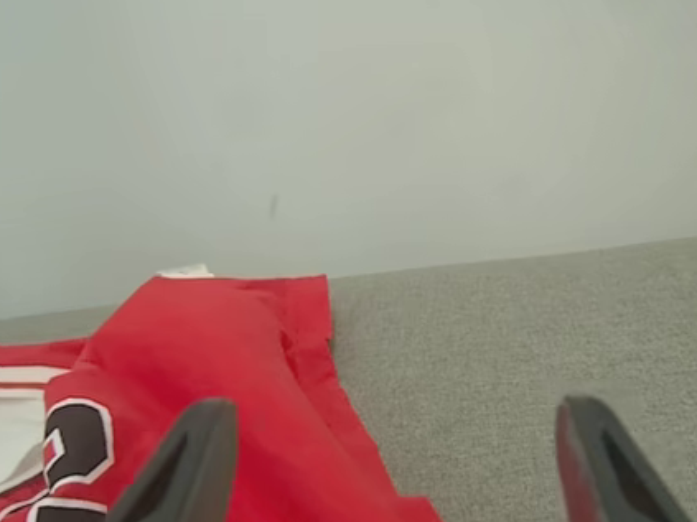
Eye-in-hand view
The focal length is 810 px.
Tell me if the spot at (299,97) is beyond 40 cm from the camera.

yes

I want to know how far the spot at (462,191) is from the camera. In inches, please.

23.4 in

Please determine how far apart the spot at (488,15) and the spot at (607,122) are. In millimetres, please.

110 mm

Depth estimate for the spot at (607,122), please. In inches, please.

22.2 in

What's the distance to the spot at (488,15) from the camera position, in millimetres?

545 mm

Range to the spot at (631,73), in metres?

0.550 m

